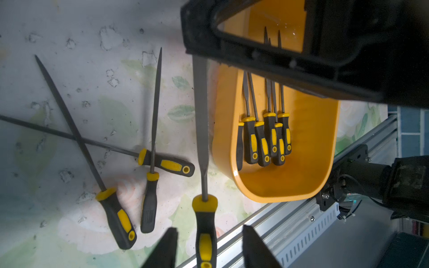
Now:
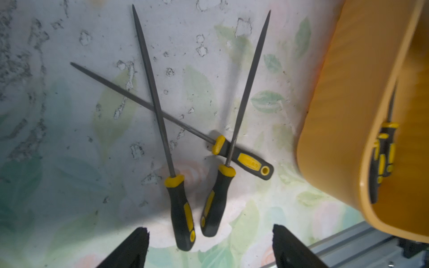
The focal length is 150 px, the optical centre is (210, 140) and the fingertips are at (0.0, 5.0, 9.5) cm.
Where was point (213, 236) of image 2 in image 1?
[151, 231]
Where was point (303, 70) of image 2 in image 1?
[209, 84]
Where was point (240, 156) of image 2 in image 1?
[162, 162]
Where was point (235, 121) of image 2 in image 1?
[151, 135]
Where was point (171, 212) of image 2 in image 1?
[107, 220]
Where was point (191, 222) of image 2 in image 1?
[129, 224]
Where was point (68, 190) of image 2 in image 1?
[0, 224]
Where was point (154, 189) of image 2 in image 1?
[90, 205]
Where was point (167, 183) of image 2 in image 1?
[97, 197]
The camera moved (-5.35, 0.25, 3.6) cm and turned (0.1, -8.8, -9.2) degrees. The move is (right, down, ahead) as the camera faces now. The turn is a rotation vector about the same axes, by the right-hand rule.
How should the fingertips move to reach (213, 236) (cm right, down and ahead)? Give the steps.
Same point in image 1: (151, 231)
Lens distortion: small
With the camera's turn undone = (151, 231) rotated by (-0.1, 8.8, 9.2) degrees = (163, 218)
Disparity in x = 163 − 213 = -50 px
Pixels from centre = 163 − 210 = -47 px
Depth = (focal length × move right − pixels from centre × move ahead) / disparity = (150 × (-5.35) − (-47) × 3.6) / (-50) = (-802.5 − (-169.2)) / (-50) = -633.3 / (-50) = 12.7 cm
Right of the camera ≈ 0.2 cm
Down from the camera ≈ 7.6 cm
Offset = (right, down, depth) − fingertips = (0.2, 7.6, 12.7) − (0.0, 5.0, 9.5) = (0.2, 2.6, 3.2) cm
Between the fingers? no
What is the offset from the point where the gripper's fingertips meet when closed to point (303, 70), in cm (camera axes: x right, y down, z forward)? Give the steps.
Same point in image 1: (209, 84)
Lens distortion: small
With the camera's turn undone = (209, 84) rotated by (-0.1, 8.8, 9.2) degrees = (241, 86)
Disparity in x = 241 − 303 = -62 px
Pixels from centre = 241 − 210 = 31 px
Depth = (focal length × move right − pixels from centre × move ahead) / disparity = (150 × (-5.35) − 31 × 3.6) / (-62) = (-802.5 − 111.6) / (-62) = -914.1 / (-62) = 14.7 cm
Right of the camera ≈ 9.1 cm
Down from the camera ≈ -6.4 cm
Offset = (right, down, depth) − fingertips = (9.1, -6.4, 14.7) − (0.0, 5.0, 9.5) = (9.1, -11.4, 5.2) cm
Between the fingers? no
